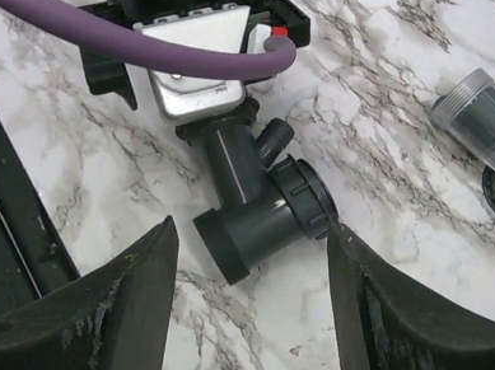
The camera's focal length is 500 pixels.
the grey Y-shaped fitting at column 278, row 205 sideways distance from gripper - 1.1 cm right
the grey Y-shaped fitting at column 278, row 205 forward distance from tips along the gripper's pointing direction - 12.4 cm
